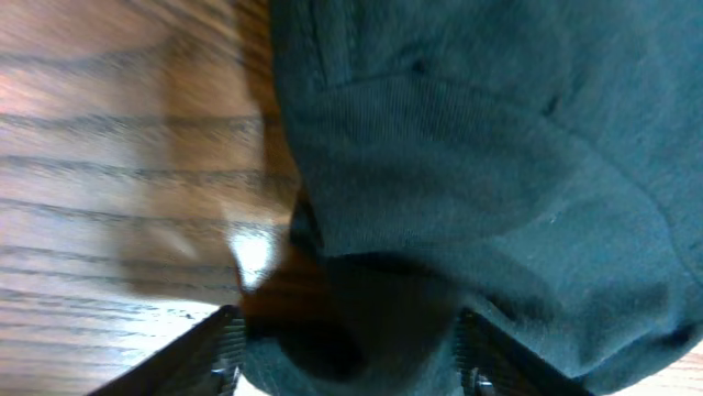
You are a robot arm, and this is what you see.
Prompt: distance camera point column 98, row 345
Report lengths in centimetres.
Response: It's roughly 9.6 cm from the lens.

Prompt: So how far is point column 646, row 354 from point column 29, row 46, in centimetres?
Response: It comes to 21.4 cm.

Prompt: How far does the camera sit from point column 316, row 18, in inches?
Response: It's about 2.8 in away.

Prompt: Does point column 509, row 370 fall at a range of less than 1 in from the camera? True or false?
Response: false

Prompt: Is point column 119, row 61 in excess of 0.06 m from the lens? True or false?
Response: true

